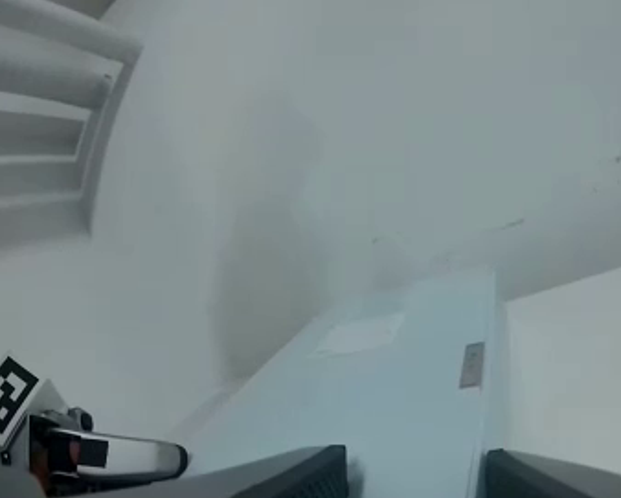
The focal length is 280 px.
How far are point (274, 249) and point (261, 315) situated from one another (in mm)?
185

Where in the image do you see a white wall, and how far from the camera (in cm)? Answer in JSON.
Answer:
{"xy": [515, 90], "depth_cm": 44.2}

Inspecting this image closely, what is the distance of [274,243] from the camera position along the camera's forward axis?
70.8 cm

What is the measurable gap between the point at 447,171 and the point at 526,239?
0.214 metres

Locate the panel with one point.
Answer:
(406, 384)

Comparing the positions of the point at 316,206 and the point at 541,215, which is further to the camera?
the point at 316,206

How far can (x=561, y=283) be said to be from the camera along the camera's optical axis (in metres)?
0.416

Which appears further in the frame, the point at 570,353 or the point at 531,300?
the point at 531,300

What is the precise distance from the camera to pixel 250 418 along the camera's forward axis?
0.519 ft

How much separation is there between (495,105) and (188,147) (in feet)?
2.478

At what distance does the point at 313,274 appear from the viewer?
0.672m

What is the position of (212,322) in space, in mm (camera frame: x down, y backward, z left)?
(208, -844, 302)

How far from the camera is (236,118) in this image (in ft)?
2.362

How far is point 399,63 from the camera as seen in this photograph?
542 millimetres

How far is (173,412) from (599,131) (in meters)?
1.478

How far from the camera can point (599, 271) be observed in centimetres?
37.3

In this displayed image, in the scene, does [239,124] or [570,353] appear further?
[239,124]

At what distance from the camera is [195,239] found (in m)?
0.820

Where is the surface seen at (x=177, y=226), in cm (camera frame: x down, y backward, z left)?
(-7.2, -84.5, 38.7)
